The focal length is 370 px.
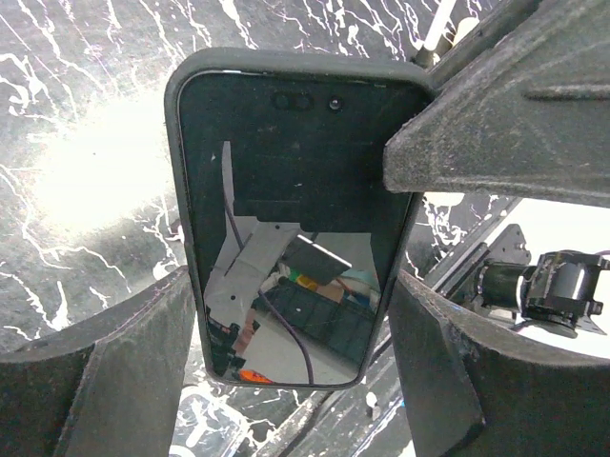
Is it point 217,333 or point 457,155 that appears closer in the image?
point 457,155

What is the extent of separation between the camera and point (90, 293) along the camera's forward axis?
28.7 cm

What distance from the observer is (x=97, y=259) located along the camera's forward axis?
289 mm

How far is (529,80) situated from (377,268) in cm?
7.1

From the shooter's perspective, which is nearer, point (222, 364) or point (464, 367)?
point (464, 367)

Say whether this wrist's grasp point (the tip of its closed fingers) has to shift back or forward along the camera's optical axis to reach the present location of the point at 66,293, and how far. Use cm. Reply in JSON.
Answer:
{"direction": "forward", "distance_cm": 13.0}

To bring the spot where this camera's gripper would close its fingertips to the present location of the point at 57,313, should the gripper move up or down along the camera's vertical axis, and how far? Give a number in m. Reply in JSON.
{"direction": "down", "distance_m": 0.044}

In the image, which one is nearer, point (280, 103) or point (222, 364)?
point (280, 103)

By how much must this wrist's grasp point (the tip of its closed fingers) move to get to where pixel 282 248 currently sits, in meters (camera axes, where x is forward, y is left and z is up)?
(-0.028, 0.003, 0.013)

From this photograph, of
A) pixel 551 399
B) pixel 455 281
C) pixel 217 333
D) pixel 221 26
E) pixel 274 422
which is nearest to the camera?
pixel 551 399

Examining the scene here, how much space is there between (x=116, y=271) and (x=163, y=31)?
0.202 metres

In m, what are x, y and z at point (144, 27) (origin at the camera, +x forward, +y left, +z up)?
(0.302, 0.126, 0.167)

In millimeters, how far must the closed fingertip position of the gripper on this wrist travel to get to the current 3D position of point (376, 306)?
34

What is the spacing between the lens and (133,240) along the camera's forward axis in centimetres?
30.1

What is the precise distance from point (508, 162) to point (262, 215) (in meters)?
0.067

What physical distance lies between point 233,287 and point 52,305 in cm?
21.9

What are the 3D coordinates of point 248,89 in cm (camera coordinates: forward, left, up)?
(9.3, 1.2, 3.5)

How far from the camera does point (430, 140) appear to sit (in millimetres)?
87

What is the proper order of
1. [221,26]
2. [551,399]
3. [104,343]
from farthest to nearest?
[221,26] > [104,343] > [551,399]

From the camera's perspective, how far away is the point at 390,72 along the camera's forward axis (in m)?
0.092

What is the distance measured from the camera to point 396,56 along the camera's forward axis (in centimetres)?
42.8

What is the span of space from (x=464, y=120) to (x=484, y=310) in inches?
18.83

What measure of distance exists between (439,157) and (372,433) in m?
0.418

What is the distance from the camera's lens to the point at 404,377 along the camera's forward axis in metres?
0.121

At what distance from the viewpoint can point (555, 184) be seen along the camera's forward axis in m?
0.084

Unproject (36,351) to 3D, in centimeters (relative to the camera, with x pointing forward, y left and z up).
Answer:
(6.6, 4.7, -2.1)

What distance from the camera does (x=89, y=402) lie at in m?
0.068
